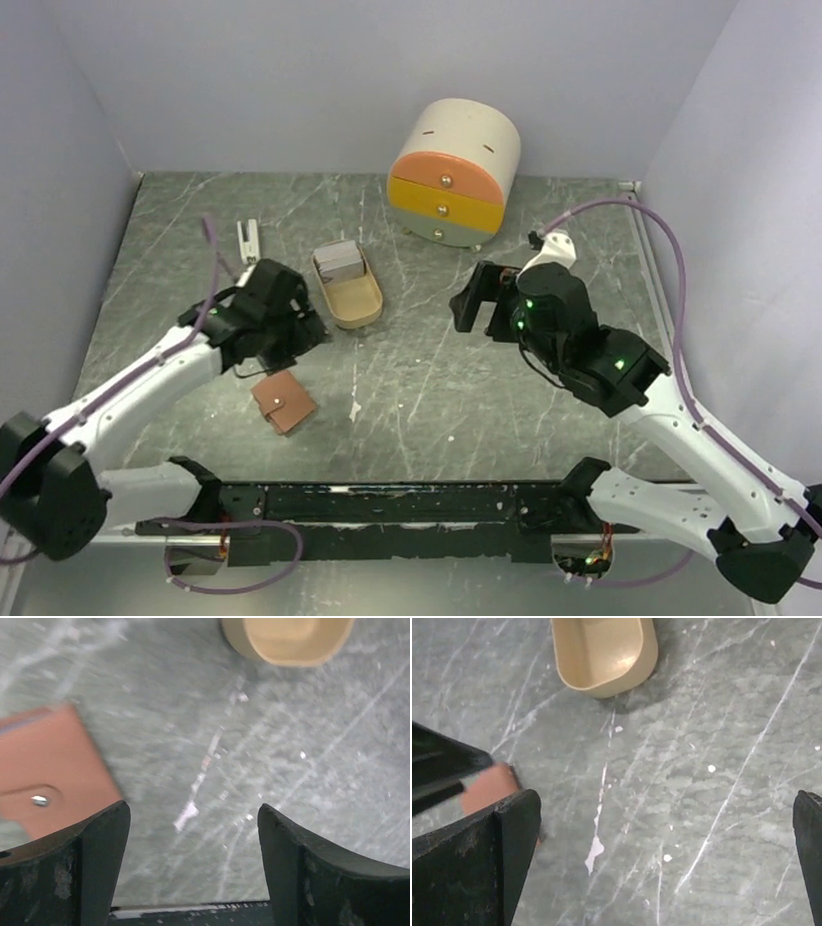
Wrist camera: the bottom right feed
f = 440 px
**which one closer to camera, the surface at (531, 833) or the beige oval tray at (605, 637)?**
The surface at (531, 833) is closest.

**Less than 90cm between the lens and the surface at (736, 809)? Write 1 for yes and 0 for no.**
1

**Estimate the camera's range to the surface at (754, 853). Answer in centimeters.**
The depth is 38.0cm.

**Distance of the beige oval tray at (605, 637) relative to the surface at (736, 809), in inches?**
About 9.4in, straight-line.

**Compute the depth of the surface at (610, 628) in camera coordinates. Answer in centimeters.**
Depth: 48.5cm.

